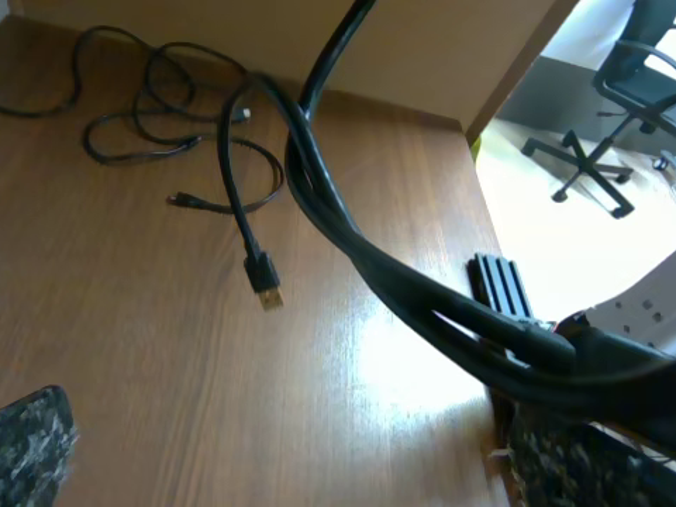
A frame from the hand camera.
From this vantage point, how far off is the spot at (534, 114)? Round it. about 2.8 m
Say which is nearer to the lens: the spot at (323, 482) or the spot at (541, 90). the spot at (323, 482)
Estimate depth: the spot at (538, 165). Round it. about 2.7 m
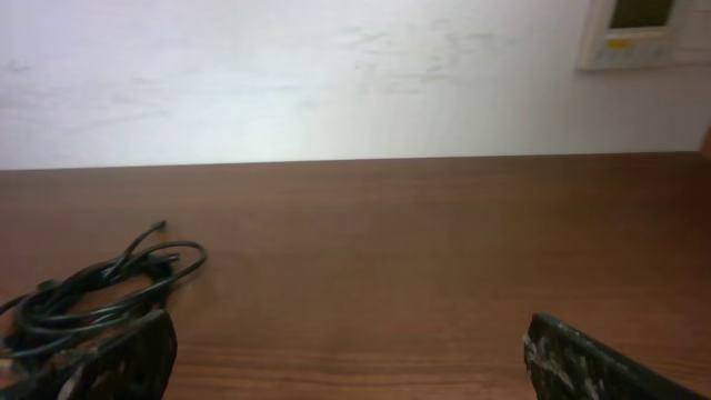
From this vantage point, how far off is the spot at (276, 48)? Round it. about 0.5 m
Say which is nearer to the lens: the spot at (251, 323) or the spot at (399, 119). the spot at (251, 323)
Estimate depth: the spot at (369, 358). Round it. about 0.3 m
